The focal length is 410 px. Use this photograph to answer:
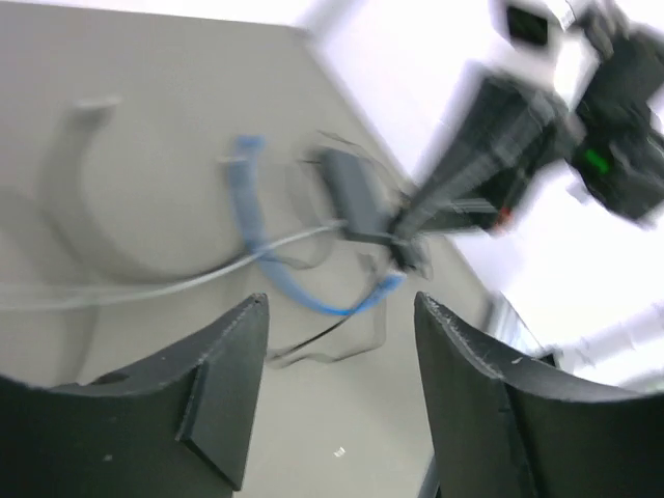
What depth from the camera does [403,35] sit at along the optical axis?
2.684 feet

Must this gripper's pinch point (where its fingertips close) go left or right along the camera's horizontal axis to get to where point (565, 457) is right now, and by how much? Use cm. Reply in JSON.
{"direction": "right", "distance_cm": 3.0}

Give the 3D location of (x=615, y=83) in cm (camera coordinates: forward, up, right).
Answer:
(28.0, 11.6, 19.5)

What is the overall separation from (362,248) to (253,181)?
0.658 ft

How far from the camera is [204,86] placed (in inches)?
21.68

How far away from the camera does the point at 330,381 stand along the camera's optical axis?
18.55 inches

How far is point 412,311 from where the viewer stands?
65.2cm

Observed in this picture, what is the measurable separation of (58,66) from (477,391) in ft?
1.649

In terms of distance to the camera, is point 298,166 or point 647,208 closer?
point 647,208

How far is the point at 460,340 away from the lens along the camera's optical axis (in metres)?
0.096

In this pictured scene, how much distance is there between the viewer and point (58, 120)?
38.4cm

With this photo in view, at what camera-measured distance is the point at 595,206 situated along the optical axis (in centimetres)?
77.8

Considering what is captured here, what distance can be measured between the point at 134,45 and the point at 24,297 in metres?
0.347

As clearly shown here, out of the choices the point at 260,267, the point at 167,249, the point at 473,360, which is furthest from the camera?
the point at 260,267

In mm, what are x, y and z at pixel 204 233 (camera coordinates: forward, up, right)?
(443, 17, -145)

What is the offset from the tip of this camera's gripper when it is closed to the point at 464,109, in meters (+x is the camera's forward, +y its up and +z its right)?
(0.123, 0.114, 0.085)

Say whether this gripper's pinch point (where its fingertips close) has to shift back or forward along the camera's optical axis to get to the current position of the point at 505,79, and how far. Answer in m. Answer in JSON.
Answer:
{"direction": "forward", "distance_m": 0.109}

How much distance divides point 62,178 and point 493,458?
1.354 ft

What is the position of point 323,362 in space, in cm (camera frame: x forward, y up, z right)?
(47.7, -13.3, -1.7)

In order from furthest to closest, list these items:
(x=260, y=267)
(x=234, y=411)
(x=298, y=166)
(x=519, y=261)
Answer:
(x=519, y=261) > (x=298, y=166) > (x=260, y=267) > (x=234, y=411)

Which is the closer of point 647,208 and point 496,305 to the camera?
point 647,208

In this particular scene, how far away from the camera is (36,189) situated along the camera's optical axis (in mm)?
343

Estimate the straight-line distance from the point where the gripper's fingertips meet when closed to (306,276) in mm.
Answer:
376

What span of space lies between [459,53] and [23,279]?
787mm

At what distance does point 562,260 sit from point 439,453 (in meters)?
0.863

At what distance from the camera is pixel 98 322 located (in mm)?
330

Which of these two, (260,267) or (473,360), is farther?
(260,267)
